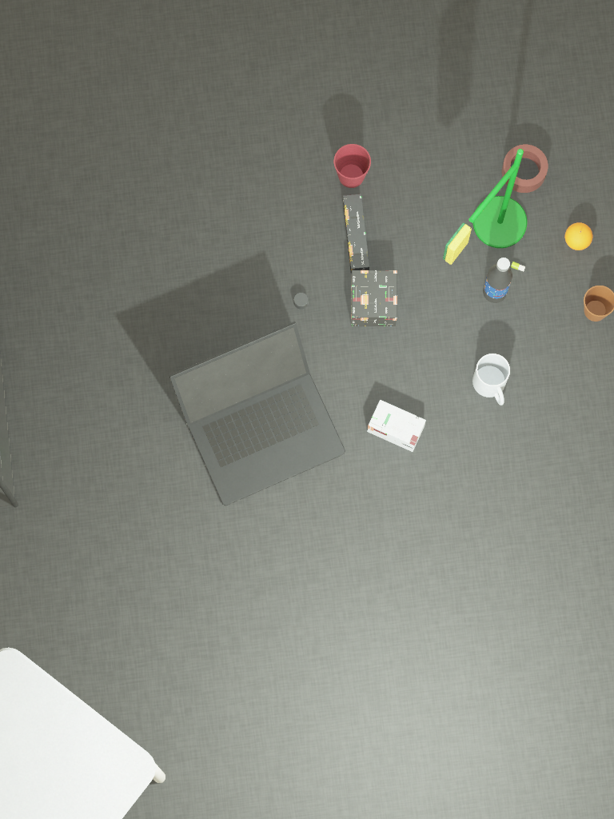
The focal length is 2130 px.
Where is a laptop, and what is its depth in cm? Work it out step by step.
Pixel: (257, 414)
Opposite edges: (230, 348), (286, 479)
Span in pixels = sqrt((286 - 230)^2 + (479 - 348)^2) = 142 px
Real span: about 35.9 cm
Depth = focal length * real span / span in pixels = 2130 * 35.9 / 142 = 538.5 cm
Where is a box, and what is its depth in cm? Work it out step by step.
Pixel: (373, 298)
Opposite edges: (373, 270), (373, 325)
Span in pixels = 325 - 270 = 55 px
Real span: about 13.6 cm
Depth = focal length * real span / span in pixels = 2130 * 13.6 / 55 = 526.7 cm
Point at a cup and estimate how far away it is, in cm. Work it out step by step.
Pixel: (352, 165)
Opposite edges: (352, 144), (352, 187)
Span in pixels = 187 - 144 = 43 px
Real span: about 10.7 cm
Depth = focal length * real span / span in pixels = 2130 * 10.7 / 43 = 530.0 cm
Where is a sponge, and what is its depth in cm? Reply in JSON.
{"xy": [456, 243], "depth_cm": 492.2}
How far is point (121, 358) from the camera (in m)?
5.260
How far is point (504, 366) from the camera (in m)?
5.197
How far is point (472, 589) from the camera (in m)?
5.131
